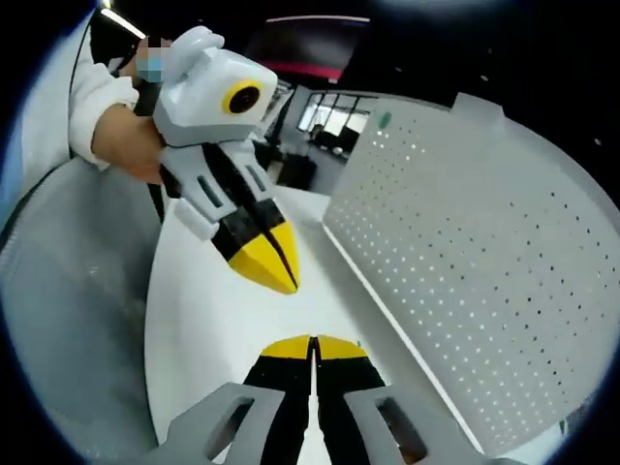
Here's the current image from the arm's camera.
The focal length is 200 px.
I need to know which of the spot at pixel (168, 293) and the spot at pixel (410, 257) is farther from the camera.
the spot at pixel (410, 257)
For my depth test, please say which of the spot at pixel (270, 314) and the spot at pixel (345, 228) is the farther object.
the spot at pixel (345, 228)
ok so the spot at pixel (327, 255) and the spot at pixel (459, 309), which one is further away from the camera in this shot
the spot at pixel (327, 255)
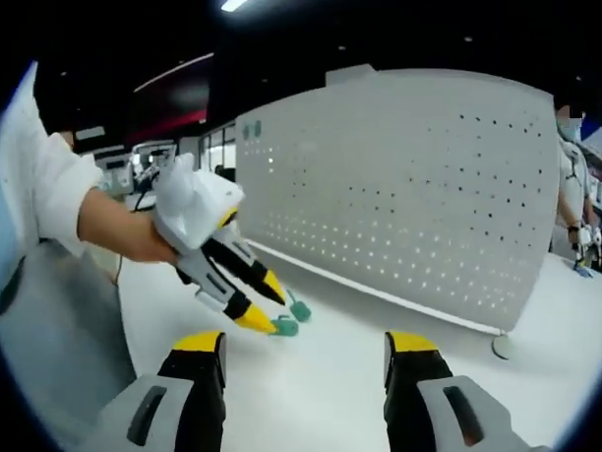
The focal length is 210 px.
I need to know which of the spot at pixel (330, 128) and the spot at pixel (354, 411) is farther from the camera.
the spot at pixel (330, 128)
For my depth test, please say which of the spot at pixel (413, 317) and the spot at pixel (329, 277) is the farther object.
the spot at pixel (329, 277)
ok so the spot at pixel (348, 154) and the spot at pixel (392, 112), which one is further away from the camera in this shot
the spot at pixel (348, 154)
